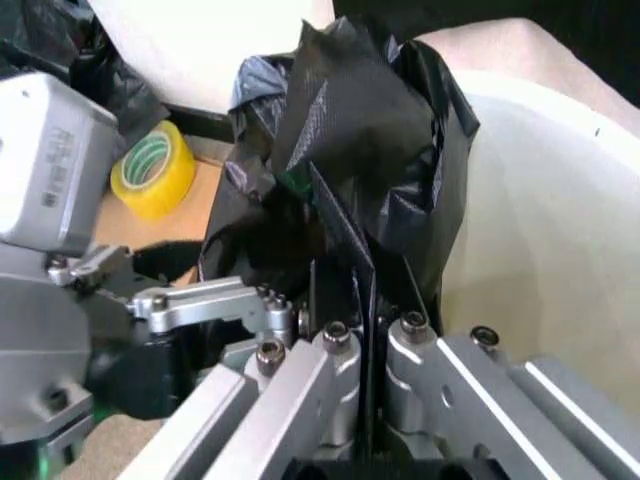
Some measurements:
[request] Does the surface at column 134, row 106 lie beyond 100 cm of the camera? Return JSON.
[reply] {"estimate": false}
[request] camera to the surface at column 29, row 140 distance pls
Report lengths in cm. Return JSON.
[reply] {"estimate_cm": 10.4}
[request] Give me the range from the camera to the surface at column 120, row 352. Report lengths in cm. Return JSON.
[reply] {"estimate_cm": 11.5}
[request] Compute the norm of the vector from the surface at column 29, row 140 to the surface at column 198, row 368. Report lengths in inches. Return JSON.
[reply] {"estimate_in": 3.4}
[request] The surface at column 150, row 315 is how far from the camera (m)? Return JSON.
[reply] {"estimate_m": 0.121}
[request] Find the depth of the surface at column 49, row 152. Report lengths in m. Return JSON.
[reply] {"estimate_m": 0.106}
